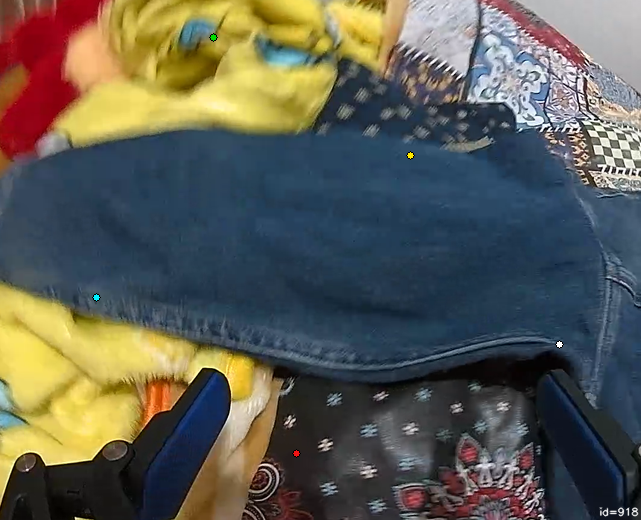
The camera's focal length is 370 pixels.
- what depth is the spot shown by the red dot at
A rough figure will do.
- About 15 cm.
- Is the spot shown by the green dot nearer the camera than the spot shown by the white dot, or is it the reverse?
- The spot shown by the white dot.
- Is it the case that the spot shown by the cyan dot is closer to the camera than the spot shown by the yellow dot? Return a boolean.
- True
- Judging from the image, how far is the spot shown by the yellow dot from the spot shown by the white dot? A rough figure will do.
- About 14 cm.
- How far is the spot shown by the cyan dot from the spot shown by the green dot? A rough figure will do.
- About 20 cm.
